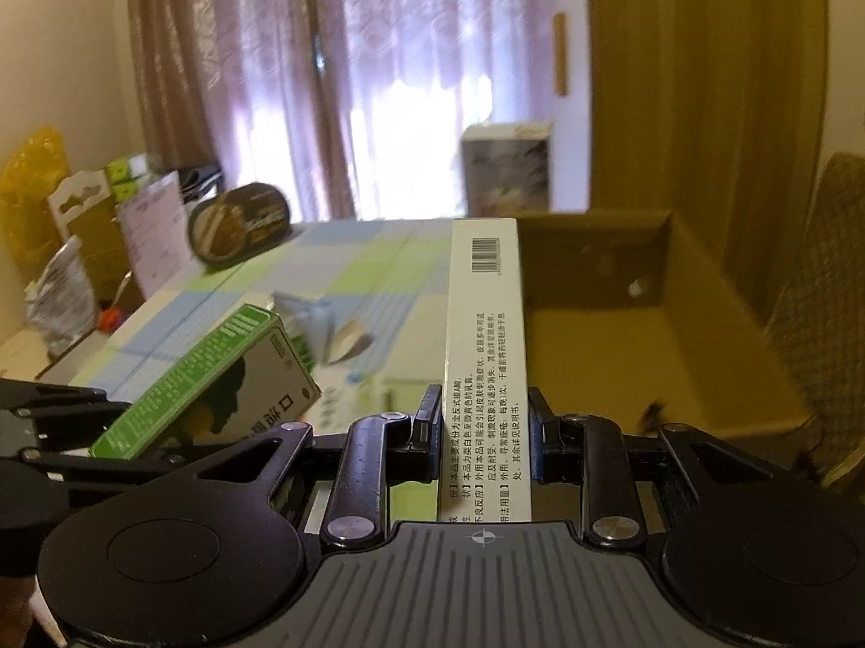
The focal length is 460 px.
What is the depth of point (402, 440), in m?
0.099
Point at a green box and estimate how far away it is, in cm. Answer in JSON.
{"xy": [212, 385], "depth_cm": 16.7}
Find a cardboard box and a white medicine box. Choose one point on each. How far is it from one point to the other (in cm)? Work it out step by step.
Cardboard box: pixel (636, 336), depth ≈ 50.0 cm
White medicine box: pixel (487, 349), depth ≈ 13.1 cm
Difference across the image ≈ 18.0 cm
Depth difference = 50.0 − 13.1 = 36.9 cm
Total distance = √(difference across the image² + depth difference²) = √(18.0² + 36.9²) = 41.1 cm
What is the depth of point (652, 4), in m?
0.622
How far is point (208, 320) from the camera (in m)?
0.583
